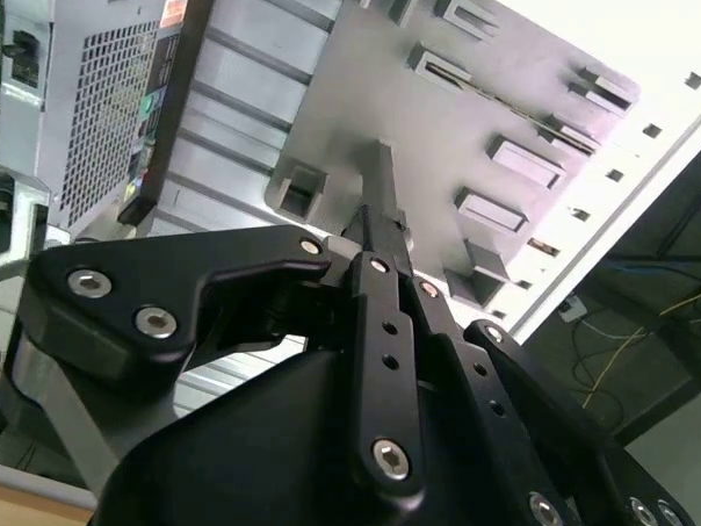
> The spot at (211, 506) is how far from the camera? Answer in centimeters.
5.6
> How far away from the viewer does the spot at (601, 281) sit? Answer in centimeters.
136.8
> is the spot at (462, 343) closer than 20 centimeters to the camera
yes
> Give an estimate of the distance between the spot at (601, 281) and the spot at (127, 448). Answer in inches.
59.7
